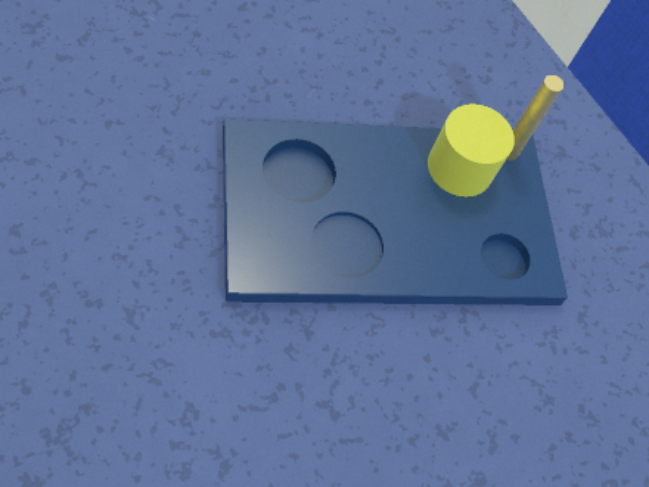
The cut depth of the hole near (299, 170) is 0.008 m.
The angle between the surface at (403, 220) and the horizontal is 0 deg.
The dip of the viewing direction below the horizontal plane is 61 deg.
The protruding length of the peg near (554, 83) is 0.059 m.
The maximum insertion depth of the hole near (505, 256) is 0.007 m.
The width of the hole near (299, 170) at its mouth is 0.036 m.
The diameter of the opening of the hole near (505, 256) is 0.025 m.
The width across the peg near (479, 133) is 0.034 m.
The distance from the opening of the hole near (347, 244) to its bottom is 0.003 m.
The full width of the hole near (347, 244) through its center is 0.035 m.
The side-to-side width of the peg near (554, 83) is 0.009 m.
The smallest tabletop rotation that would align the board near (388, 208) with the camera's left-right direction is 4 deg.
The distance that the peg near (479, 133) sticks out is 0.031 m.
